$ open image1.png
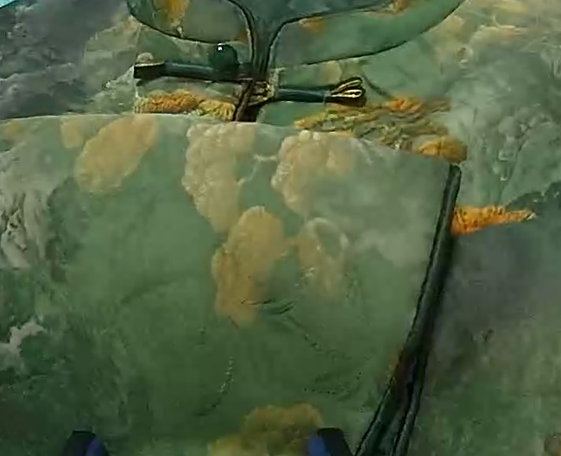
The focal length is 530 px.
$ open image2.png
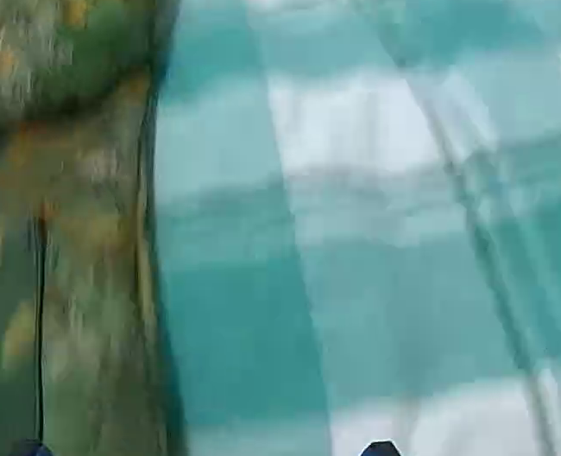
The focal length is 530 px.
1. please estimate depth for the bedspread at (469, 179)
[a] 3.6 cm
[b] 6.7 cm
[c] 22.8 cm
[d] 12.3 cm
[c] 22.8 cm
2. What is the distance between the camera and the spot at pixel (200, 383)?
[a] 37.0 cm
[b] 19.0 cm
[b] 19.0 cm
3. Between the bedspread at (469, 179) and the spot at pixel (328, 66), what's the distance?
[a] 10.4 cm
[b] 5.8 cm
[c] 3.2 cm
[a] 10.4 cm
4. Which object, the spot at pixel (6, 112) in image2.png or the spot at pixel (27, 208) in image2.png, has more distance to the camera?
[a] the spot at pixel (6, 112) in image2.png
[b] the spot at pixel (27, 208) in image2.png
[a] the spot at pixel (6, 112) in image2.png
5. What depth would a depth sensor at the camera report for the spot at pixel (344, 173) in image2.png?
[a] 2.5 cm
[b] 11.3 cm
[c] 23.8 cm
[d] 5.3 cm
[c] 23.8 cm
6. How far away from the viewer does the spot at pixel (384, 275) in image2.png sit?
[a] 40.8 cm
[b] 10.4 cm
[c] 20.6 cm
[c] 20.6 cm
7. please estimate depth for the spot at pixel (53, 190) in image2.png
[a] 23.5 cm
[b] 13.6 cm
[a] 23.5 cm
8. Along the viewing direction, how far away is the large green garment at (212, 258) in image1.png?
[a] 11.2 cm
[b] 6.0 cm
[a] 11.2 cm
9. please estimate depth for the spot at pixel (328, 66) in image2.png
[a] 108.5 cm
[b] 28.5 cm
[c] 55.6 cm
[b] 28.5 cm
